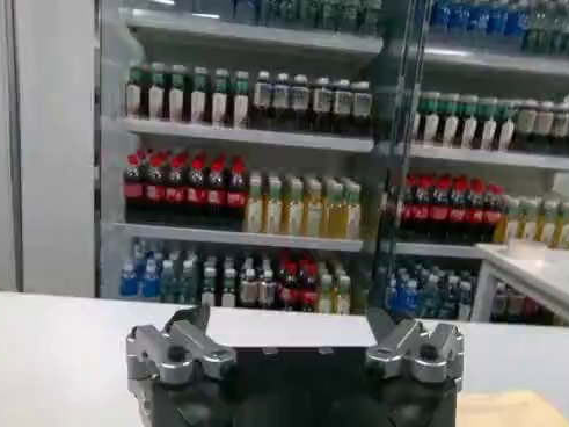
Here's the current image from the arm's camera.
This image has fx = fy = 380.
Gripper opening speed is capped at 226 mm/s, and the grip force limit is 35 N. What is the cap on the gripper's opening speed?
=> 226 mm/s
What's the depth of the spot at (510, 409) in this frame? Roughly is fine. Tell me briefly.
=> Estimated at 43 cm.
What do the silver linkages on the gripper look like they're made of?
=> Metal
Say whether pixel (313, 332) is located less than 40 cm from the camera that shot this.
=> No.
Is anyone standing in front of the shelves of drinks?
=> No
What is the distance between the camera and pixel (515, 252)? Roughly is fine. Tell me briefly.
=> It's 118 cm away.
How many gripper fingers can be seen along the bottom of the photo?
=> Two
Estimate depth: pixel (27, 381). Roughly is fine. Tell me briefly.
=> The camera is 40 cm from pixel (27, 381).
